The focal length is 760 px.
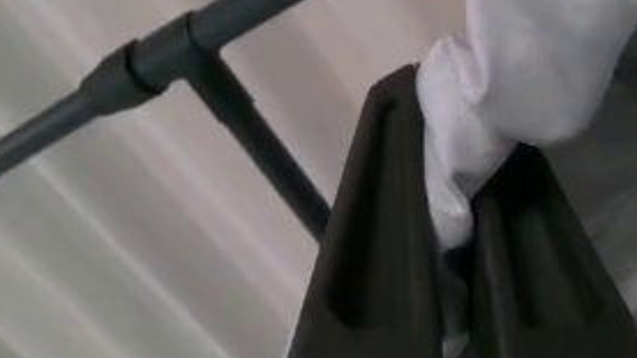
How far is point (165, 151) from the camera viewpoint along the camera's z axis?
127.8 centimetres

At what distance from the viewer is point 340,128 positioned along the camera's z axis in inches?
46.13

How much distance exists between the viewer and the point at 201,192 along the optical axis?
1320 mm

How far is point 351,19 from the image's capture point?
41.87 inches

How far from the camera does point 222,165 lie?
1.266 metres

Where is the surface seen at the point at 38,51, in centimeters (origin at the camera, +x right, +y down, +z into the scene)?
(-46.3, -21.1, 125.3)

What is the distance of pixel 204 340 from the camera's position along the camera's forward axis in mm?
1553

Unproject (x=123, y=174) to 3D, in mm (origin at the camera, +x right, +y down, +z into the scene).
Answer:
(-340, -9, 1337)

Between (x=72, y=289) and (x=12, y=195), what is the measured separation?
0.240 m

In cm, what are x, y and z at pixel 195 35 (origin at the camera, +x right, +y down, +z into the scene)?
(-7.2, -8.3, 43.6)

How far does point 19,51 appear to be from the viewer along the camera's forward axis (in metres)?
1.265

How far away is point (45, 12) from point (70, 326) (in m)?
0.720

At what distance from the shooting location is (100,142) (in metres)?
1.301

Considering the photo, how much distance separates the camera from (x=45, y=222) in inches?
57.44
